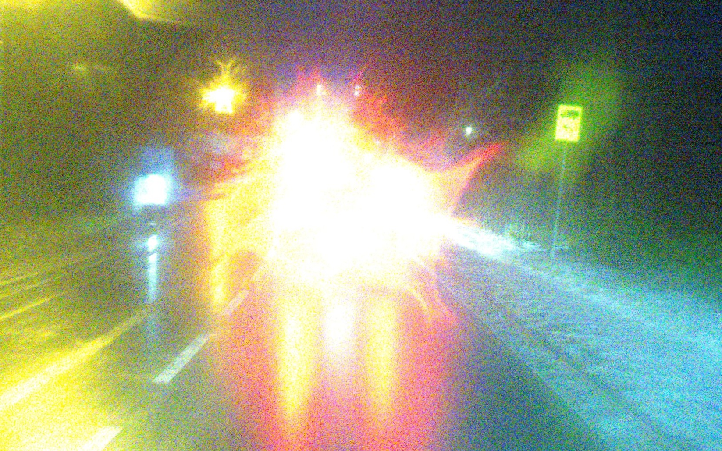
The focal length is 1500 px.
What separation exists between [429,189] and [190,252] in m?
9.71

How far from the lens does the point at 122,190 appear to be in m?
58.6

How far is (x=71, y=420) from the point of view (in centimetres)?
997

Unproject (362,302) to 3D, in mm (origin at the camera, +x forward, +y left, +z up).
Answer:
(22562, -21, -1147)

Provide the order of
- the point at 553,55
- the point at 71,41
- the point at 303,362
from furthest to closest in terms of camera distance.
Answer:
the point at 71,41
the point at 553,55
the point at 303,362

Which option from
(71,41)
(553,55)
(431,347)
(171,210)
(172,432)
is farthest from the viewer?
(171,210)

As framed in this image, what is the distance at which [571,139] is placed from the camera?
26.4 metres

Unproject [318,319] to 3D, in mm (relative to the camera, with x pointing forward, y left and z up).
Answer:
(22588, 643, -1409)

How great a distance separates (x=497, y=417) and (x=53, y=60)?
107ft

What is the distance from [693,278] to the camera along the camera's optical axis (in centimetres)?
2167

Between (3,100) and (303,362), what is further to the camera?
(3,100)

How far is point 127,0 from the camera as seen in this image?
44608mm

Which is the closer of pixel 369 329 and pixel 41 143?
pixel 369 329

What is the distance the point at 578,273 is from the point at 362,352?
4.06 m

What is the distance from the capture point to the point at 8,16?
109 ft

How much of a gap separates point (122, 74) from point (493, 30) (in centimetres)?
3124

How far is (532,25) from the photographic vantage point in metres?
26.3

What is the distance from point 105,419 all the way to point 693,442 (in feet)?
12.7

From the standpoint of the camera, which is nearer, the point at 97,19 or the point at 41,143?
the point at 41,143

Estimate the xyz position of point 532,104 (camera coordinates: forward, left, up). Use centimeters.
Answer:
(2636, -301, 211)

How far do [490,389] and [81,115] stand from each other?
35689 millimetres

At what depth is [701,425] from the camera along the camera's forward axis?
364 inches

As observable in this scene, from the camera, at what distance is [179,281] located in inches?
2309
